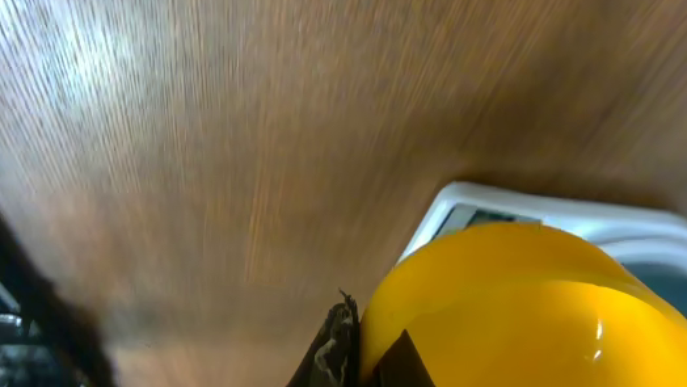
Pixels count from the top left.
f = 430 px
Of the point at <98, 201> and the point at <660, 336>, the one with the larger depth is the point at <98, 201>.
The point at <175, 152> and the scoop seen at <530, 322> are 18.9 cm apart.
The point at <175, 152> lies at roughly 22.6 cm from the camera.
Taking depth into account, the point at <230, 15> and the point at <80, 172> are 13.3 cm apart.
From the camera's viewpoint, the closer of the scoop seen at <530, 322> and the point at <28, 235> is the scoop seen at <530, 322>.
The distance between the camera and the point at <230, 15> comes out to 16.5 cm.
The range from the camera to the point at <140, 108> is 20.2 cm.
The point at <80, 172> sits 23.7 cm from the camera.
